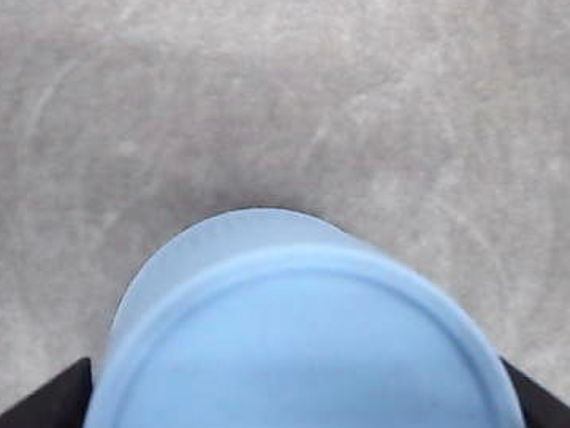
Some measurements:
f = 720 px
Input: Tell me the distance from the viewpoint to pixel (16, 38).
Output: Approximately 7.8 in
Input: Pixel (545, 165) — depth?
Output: Approximately 8.6 in
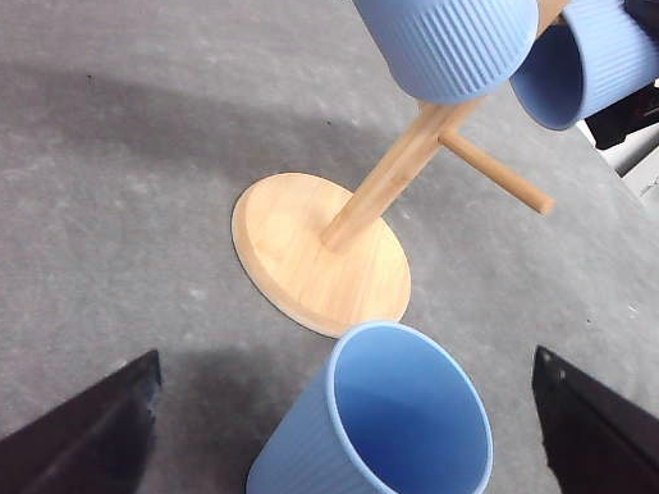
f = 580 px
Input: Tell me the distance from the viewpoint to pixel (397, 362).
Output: Approximately 11.3 in
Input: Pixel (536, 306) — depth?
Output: Approximately 22.3 in
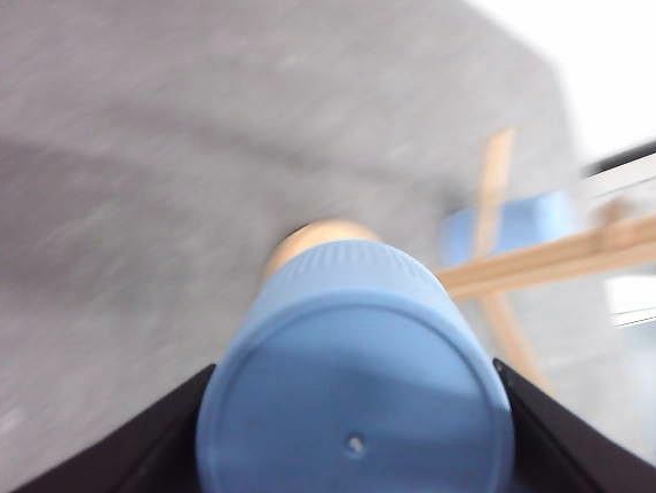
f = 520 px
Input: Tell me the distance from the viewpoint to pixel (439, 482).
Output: Approximately 3.7 in
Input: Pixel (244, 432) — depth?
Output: Approximately 3.7 in
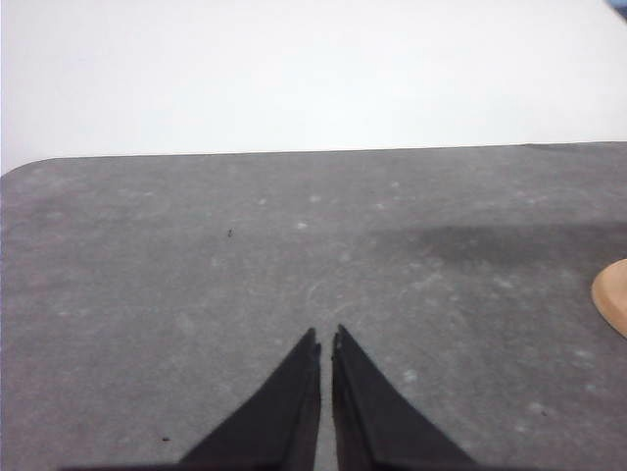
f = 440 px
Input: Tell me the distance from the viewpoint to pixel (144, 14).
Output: Approximately 25.0 in
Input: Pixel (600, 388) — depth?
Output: Approximately 11.2 in
